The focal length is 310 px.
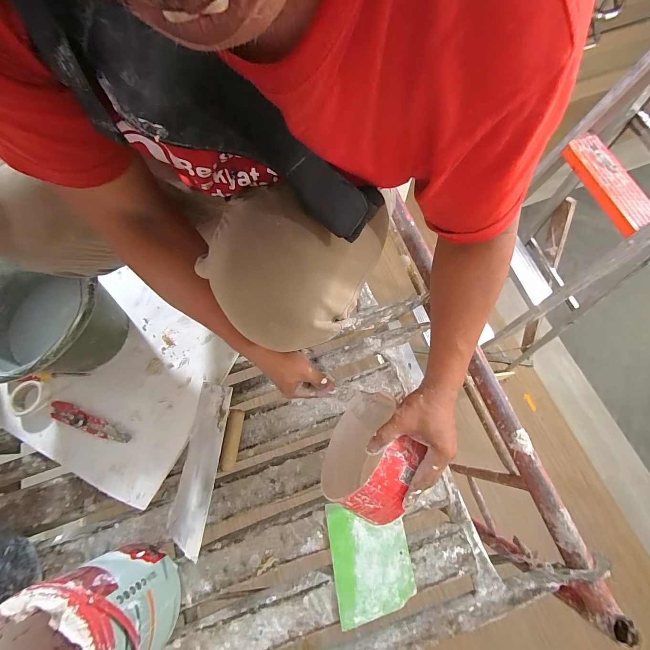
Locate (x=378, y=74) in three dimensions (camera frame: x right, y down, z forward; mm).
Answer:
(32, -151, 185)

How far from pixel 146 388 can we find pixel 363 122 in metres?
0.598

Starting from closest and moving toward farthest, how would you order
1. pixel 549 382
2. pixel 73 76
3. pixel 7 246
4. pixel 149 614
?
pixel 73 76, pixel 7 246, pixel 149 614, pixel 549 382

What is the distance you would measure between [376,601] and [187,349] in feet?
1.779

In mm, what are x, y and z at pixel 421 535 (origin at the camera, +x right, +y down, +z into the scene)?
(161, 350, 513)

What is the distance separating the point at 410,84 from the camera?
0.626ft

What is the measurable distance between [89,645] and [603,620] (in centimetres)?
69.2

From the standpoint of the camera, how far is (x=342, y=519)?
522 mm

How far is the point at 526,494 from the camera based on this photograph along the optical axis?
1.812 meters

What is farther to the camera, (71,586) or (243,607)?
(243,607)

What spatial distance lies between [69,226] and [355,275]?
0.369 m

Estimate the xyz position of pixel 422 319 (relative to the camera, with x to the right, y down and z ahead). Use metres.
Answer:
(0.455, -0.023, 1.436)

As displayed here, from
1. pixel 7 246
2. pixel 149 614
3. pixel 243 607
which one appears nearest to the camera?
pixel 7 246

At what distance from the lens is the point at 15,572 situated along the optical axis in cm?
46.6

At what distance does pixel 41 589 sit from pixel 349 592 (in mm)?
406

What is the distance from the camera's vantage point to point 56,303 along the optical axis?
58.7cm

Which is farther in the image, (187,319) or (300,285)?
(187,319)

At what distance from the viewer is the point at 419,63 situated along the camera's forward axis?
0.181 metres

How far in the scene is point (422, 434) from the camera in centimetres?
39.6

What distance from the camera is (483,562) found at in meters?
0.494

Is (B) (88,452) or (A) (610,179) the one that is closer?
(B) (88,452)

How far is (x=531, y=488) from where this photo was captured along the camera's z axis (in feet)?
1.747
